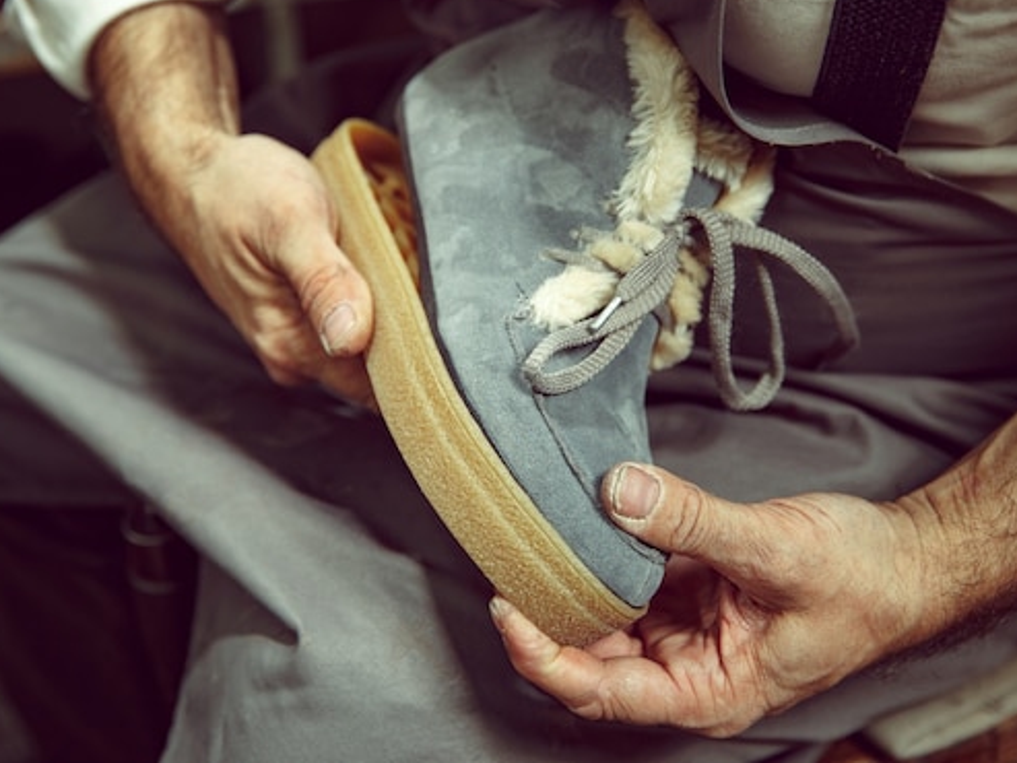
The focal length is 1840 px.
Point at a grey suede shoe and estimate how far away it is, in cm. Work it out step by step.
Pixel: (545, 289)
Edges: (533, 617), (564, 11)
Apparent span = sqrt((564 - 533)^2 + (617 - 11)^2) = 607 px
True span: about 25.5 cm
Depth = focal length * true span / apparent span = 1840 * 25.5 / 607 = 77.3 cm
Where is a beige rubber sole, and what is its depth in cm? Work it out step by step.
Pixel: (446, 413)
Edges: (326, 141), (558, 640)
Apparent span = sqrt((558 - 326)^2 + (640 - 141)^2) = 550 px
True span: about 22.2 cm
Depth = focal length * true span / apparent span = 1840 * 22.2 / 550 = 74.3 cm
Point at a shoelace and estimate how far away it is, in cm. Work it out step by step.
Pixel: (720, 308)
Edges: (522, 366), (832, 275)
Apparent span = sqrt((832 - 522)^2 + (366 - 275)^2) = 323 px
True span: about 13.5 cm
Depth = focal length * true span / apparent span = 1840 * 13.5 / 323 = 76.9 cm
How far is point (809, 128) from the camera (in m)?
0.77
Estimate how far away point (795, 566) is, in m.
0.73
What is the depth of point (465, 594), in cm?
79.4
